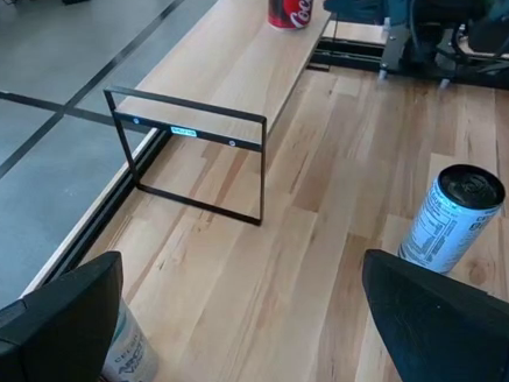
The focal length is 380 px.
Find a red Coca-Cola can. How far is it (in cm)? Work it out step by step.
Pixel: (296, 13)
Edges: (269, 11), (311, 11)
Span in pixels = 311 - 269 = 42 px
Physical span ≈ 6.1 cm
Distance from the camera = focal length * physical span / span in pixels = 380 * 6.1 / 42 = 55.2 cm
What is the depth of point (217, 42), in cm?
55.5
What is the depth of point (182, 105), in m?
0.440
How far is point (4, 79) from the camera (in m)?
2.448
